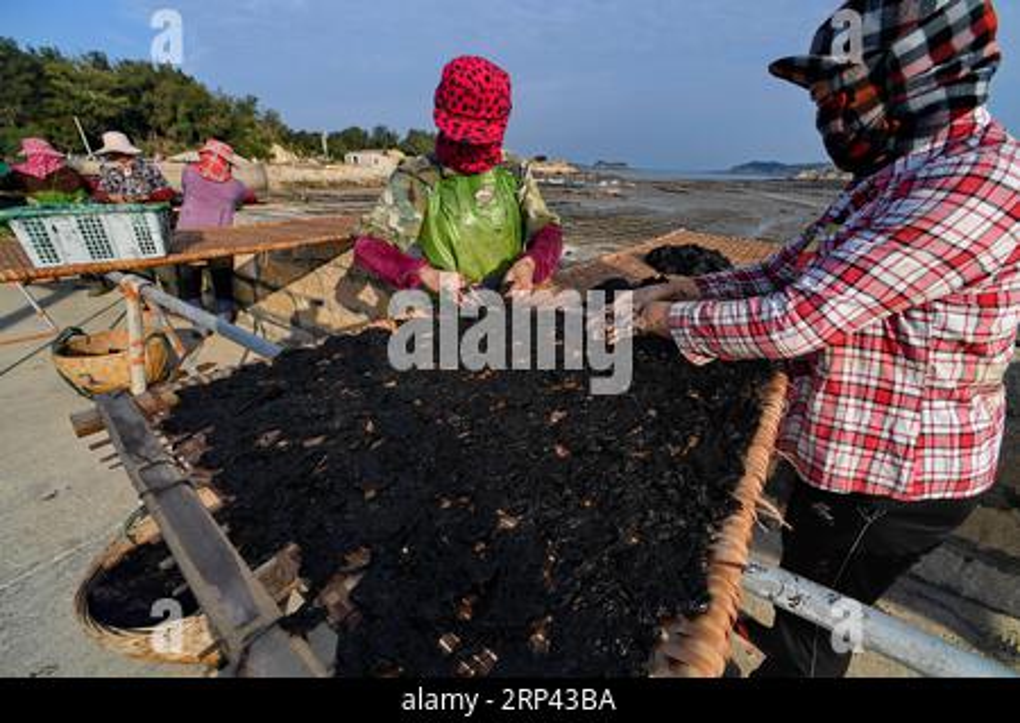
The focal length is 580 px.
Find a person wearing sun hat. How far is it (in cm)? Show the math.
Position in the image: (463, 200)
Edge pixels: (449, 286), (486, 60)
Apparent size = sqrt((486 - 449)**2 + (286 - 60)**2) = 229 px
Physical size ~ 70.0 cm
Depth = focal length * physical size / apparent size = 580 * 70.0 / 229 = 177.3 cm
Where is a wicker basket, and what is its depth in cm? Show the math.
Position in the image: (146, 638)
Edge pixels: (114, 542), (173, 662)
Apparent size = sqrt((173 - 114)**2 + (662 - 542)**2) = 134 px
Physical size ~ 34.9 cm
Depth = focal length * physical size / apparent size = 580 * 34.9 / 134 = 151.1 cm
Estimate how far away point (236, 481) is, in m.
1.050
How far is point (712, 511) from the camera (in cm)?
96.5
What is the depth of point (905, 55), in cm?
95.1
